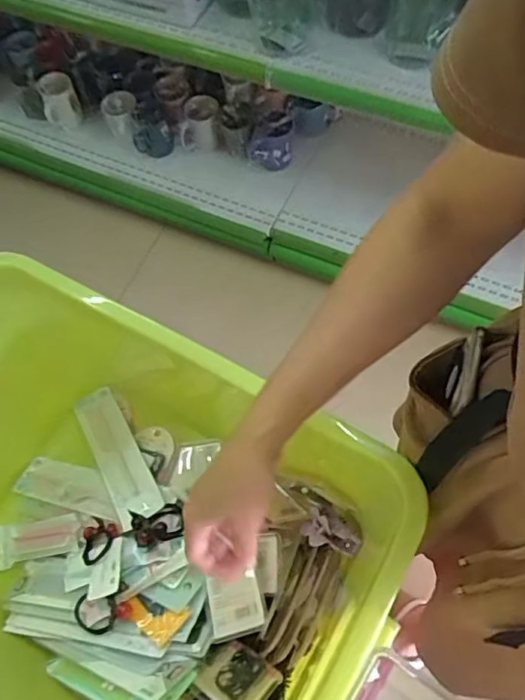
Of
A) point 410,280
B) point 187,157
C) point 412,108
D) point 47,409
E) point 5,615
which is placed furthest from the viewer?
point 187,157

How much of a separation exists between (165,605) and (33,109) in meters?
1.309

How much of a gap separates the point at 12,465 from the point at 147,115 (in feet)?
3.088

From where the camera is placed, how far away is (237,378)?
21.20 inches

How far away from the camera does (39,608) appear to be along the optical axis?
66.7cm

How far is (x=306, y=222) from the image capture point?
1.337 meters

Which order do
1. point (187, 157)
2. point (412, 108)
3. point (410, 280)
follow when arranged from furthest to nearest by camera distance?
point (187, 157), point (412, 108), point (410, 280)

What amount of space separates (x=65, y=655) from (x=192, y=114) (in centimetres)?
121.5

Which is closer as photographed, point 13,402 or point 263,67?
point 13,402

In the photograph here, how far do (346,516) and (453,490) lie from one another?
26.2 cm

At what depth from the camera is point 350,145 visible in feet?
4.923

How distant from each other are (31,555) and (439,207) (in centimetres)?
65.7

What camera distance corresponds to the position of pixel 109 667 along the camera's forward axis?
0.588 metres

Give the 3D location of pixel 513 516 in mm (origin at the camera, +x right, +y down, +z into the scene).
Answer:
(166, 110, 356)

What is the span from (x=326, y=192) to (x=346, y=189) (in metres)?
0.065

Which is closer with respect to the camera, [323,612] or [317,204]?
[323,612]

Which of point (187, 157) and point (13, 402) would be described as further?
point (187, 157)

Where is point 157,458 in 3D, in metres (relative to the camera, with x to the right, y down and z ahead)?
(-0.142, 0.147, 0.749)

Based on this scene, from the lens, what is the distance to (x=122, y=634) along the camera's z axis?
2.012 ft

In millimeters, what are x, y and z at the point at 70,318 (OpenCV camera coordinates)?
(-240, -39, 706)

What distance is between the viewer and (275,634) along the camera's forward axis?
62.7 cm

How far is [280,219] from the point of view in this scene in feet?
4.445

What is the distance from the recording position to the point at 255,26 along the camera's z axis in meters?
1.042
